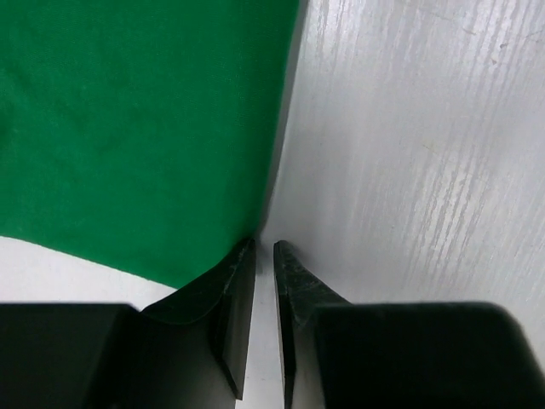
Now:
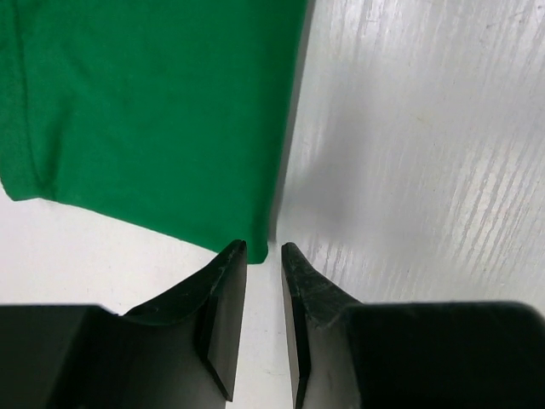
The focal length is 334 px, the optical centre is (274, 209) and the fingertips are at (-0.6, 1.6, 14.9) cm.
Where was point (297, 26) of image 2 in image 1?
[286, 37]
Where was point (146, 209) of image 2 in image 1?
[104, 243]
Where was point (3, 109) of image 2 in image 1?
out of view
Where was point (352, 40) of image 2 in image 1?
[349, 54]
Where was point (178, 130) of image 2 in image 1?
[144, 153]
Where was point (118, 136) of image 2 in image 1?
[70, 158]
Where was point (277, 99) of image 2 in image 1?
[263, 120]
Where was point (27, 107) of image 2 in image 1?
out of view
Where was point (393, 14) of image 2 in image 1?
[397, 28]
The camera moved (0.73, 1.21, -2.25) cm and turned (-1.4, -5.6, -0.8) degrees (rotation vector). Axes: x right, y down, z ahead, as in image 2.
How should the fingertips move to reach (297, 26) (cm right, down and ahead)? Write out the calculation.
In image 1: (286, 37)
Lens distortion: small
Without the rotation = (286, 37) rotated by (1.4, 5.6, 0.8) degrees = (322, 25)
Parallax in x = 322 − 297 = 25 px
Pixels from centre = 322 − 274 = 48 px
Depth = (focal length × move right − pixels from centre × move ahead) / parallax = (334 × 0.73 − 48 × (-2.25)) / 25 = (243.82 − (-108)) / 25 = 351.82 / 25 = 14.1 cm
Right of the camera = (x − centre x) × depth / focal length = (297 − 274) × 14.1 / 334 = 1.0 cm
Down from the camera = (y − centre y) × depth / focal length = (26 − 209) × 14.1 / 334 = -7.7 cm
From the fingertips = (right, down, depth) − fingertips = (1.0, -7.7, 14.1) − (-0.6, 1.6, 14.9) = (1.6, -9.3, -0.8) cm
Would the fingertips close on that exact spot? no
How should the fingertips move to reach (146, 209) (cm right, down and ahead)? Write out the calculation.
In image 1: (104, 243)
Lens distortion: small
Without the rotation = (104, 243) rotated by (1.4, 5.6, 0.8) degrees = (143, 231)
Parallax in y = 231 − 209 = 22 px
Pixels from centre = 231 − 209 = 22 px
Depth = (focal length × move down − pixels from centre × move ahead) / parallax = (334 × 1.21 − 22 × (-2.25)) / 22 = (404.14 − (-49.5)) / 22 = 453.64 / 22 = 20.6 cm
Right of the camera = (x − centre x) × depth / focal length = (146 − 274) × 20.6 / 334 = -7.9 cm
Down from the camera = (y − centre y) × depth / focal length = (209 − 209) × 20.6 / 334 = 0.0 cm
From the fingertips = (right, down, depth) − fingertips = (-7.9, 0.0, 20.6) − (-0.6, 1.6, 14.9) = (-7.3, -1.6, 5.7) cm
Would the fingertips close on that exact spot? no
